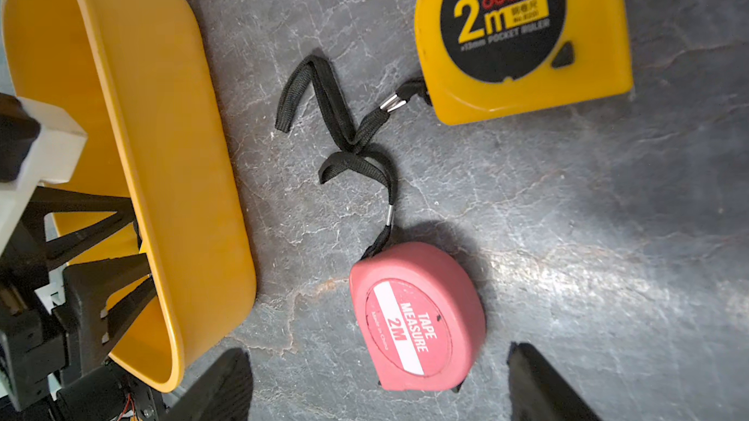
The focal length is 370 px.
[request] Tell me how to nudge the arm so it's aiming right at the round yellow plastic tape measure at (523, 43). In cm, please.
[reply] right by 4.1; up by 7.1
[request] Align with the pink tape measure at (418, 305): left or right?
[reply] right
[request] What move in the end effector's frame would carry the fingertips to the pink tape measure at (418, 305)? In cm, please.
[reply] right by 1.7; down by 2.8; forward by 5.1
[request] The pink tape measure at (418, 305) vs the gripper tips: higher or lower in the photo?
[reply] higher
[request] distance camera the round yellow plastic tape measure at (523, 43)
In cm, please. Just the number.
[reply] 10.3
